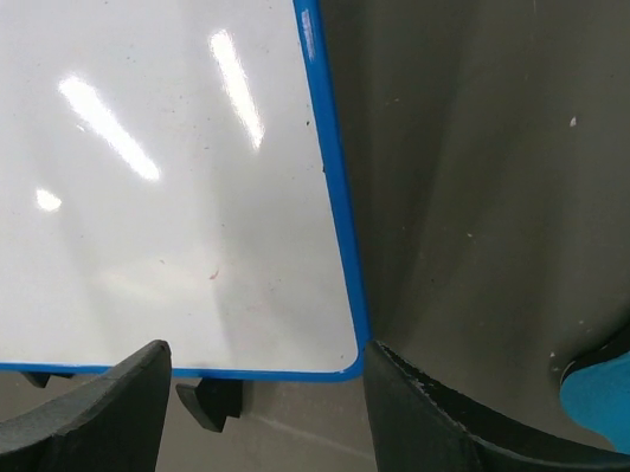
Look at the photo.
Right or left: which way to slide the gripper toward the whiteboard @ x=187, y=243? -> Left
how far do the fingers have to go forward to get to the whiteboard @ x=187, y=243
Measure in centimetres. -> 4.0 cm
